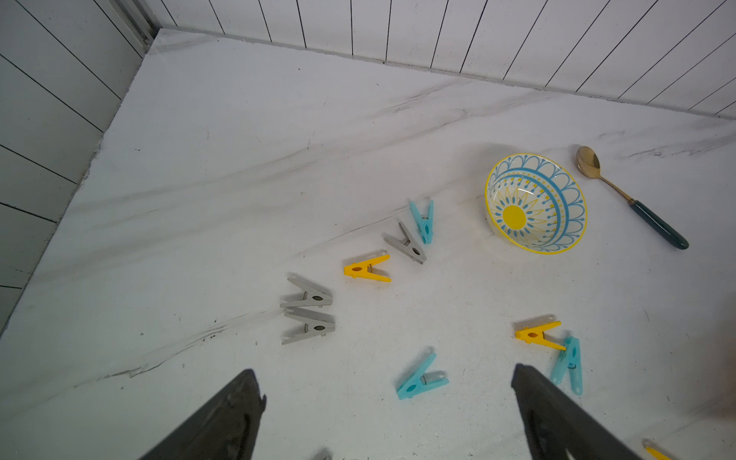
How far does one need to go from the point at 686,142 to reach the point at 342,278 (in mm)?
588

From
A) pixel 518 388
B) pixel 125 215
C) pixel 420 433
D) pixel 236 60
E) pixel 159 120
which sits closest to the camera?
pixel 518 388

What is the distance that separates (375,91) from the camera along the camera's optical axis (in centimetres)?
39.9

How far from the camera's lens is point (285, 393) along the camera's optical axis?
26.7cm

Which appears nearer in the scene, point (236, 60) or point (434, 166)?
point (434, 166)

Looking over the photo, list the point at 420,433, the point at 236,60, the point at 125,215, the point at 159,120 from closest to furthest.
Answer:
the point at 420,433, the point at 125,215, the point at 159,120, the point at 236,60

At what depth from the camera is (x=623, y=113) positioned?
41.1 cm

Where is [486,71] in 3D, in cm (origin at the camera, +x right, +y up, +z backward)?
(20.4, 25.5, -43.7)

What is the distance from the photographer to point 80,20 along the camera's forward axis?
360 millimetres

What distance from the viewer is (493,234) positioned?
1.092 feet

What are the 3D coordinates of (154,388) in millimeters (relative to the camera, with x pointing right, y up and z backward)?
(-211, -147, -265)

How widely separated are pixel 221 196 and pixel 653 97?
0.716 metres

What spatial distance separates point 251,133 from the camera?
1.200ft

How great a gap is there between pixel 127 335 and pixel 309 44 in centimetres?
44.7

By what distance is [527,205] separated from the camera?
0.337 meters

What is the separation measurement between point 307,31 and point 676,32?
54.1 centimetres

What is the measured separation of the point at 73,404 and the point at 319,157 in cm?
34.3

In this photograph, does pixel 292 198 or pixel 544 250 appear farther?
pixel 292 198

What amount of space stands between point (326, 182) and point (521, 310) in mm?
285

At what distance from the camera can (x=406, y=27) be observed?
1.295ft

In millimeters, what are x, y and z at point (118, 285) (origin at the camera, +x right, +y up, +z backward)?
(-273, -57, -295)

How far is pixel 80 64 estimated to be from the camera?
365 mm

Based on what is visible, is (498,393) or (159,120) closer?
(498,393)
